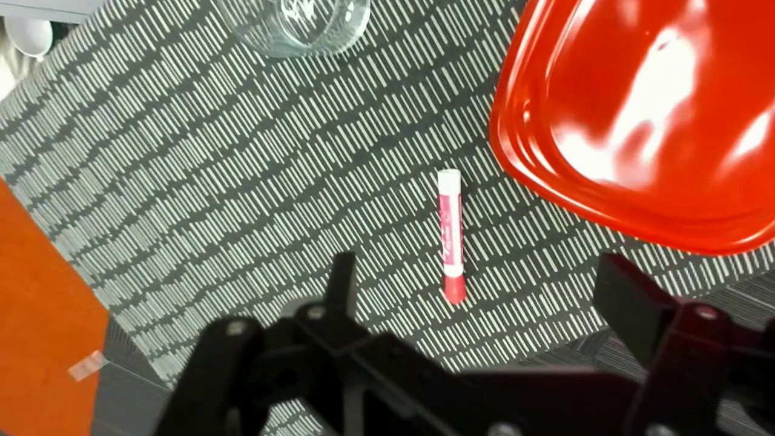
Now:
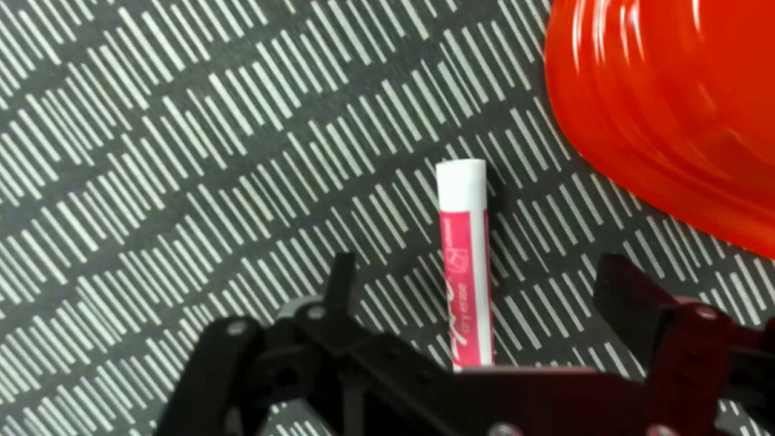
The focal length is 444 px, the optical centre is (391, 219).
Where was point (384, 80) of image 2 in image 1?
[416, 131]
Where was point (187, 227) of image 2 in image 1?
[324, 193]
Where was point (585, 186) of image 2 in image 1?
[511, 183]
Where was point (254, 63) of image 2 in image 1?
[357, 121]
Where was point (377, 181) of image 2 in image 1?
[411, 177]
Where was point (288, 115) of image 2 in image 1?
[371, 145]
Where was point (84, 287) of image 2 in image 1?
[276, 218]
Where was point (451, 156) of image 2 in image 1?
[447, 167]
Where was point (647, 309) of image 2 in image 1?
on the gripper
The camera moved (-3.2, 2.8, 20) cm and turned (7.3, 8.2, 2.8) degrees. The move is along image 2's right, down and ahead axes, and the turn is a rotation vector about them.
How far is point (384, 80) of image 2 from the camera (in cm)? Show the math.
In image 1: (416, 131)
Lens distortion: small
With the camera's turn undone = (416, 131) rotated by (-7.3, -8.2, -2.8) degrees = (349, 189)
Parallax in y = 189 - 80 = 109 px
Pixels from centre = 189 - 219 = -30 px
Depth = (focal length * move down - pixels from centre * move ahead) / parallax = (444 * 2.8 - (-30) * 20) / 109 = (1243.2 - (-600)) / 109 = 1843.2 / 109 = 16.9 cm
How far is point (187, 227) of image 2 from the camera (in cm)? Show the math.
In image 1: (324, 193)
Lens distortion: small
With the camera's turn undone = (324, 193) rotated by (-7.3, -8.2, -2.8) degrees = (257, 255)
Parallax in x = 257 - 187 = 70 px
Pixels from centre = 257 - 391 = -134 px
Depth = (focal length * move right - pixels from centre * move ahead) / parallax = (444 * (-3.2) - (-134) * 20) / 70 = (-1420.8 - (-2680)) / 70 = 1259.2 / 70 = 18.0 cm
